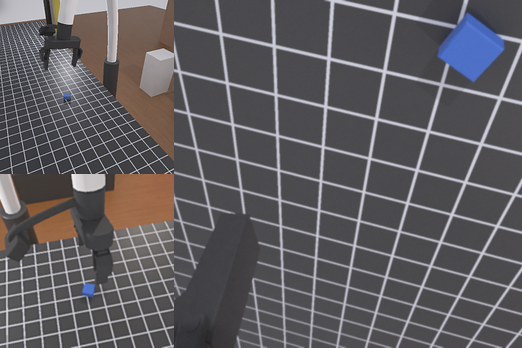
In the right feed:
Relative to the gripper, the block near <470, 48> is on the right.
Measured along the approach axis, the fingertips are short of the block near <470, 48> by 0.14 meters.
